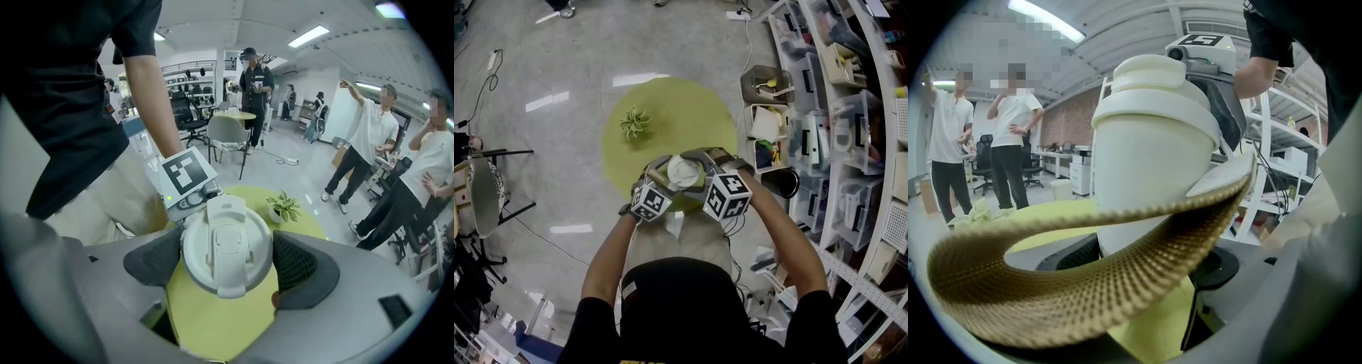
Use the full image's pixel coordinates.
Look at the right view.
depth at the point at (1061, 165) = 3001 mm
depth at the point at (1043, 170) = 3472 mm
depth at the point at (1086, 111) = 2270 mm
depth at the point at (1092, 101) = 2166 mm
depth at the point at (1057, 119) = 2856 mm
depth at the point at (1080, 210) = 257 mm
